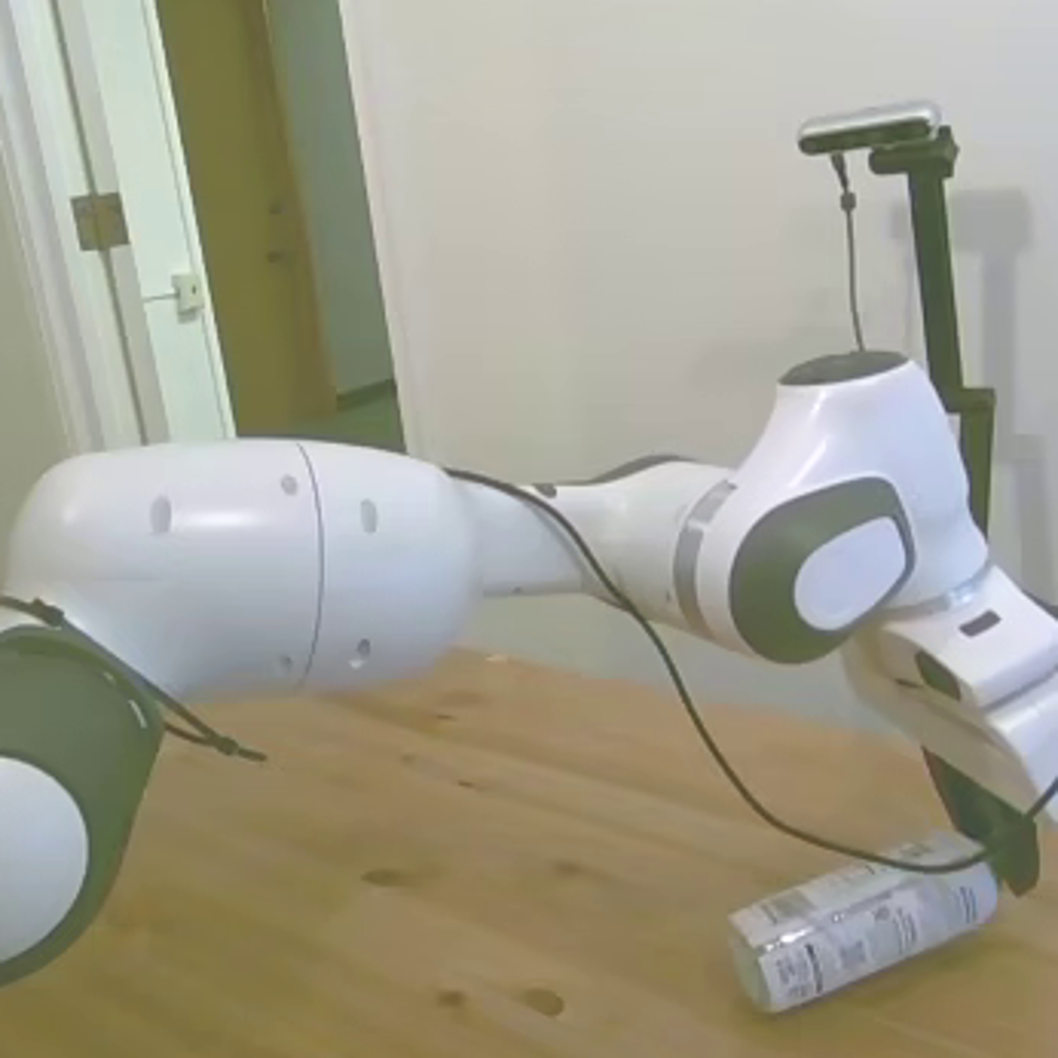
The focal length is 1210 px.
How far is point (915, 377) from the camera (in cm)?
61.9
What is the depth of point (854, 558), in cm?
58.7
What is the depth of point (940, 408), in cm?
62.8
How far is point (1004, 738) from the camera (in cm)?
60.7
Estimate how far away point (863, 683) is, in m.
0.773
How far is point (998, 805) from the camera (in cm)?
68.6
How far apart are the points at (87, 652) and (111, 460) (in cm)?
8.2
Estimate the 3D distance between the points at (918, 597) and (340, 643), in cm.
32.7
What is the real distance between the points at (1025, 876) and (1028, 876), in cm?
0.2
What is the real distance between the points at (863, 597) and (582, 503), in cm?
15.9
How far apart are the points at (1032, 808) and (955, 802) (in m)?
0.115
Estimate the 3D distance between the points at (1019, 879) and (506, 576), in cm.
36.5
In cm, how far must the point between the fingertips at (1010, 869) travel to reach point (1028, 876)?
2.1
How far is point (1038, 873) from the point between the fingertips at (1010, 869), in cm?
2.1
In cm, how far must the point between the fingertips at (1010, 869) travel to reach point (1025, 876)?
2.2
